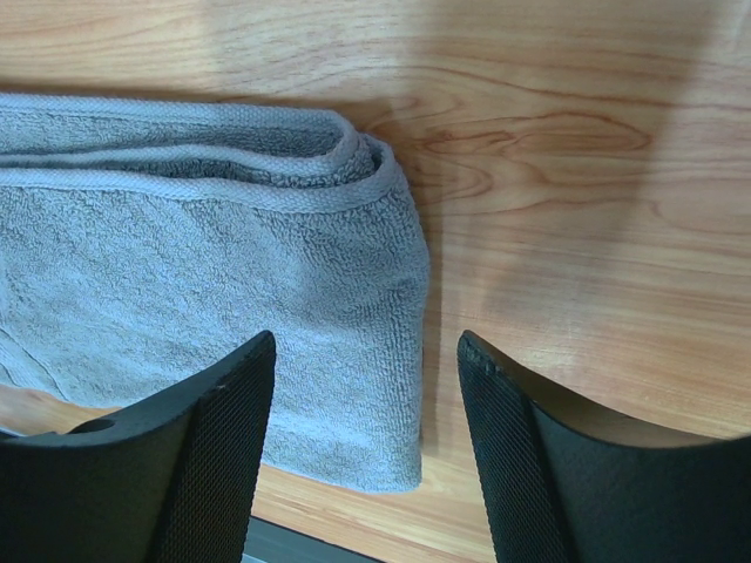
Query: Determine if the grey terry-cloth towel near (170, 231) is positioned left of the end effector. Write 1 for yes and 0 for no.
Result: 1
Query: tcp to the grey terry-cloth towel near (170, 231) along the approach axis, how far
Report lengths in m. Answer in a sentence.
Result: The forward offset of the grey terry-cloth towel near (170, 231) from the gripper's fingertips along the gripper's pointing direction is 0.037 meters.
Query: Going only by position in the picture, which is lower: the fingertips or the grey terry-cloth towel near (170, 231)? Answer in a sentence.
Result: In the picture, the fingertips appear lower than the grey terry-cloth towel near (170, 231).
